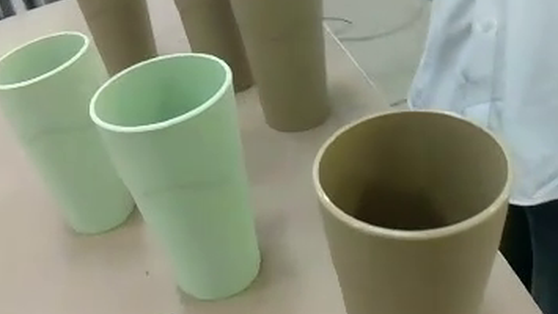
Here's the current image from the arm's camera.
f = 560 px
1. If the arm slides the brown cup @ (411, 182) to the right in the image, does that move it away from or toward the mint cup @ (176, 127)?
Away from.
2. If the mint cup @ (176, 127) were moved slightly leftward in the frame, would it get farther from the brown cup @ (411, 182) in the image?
Yes.
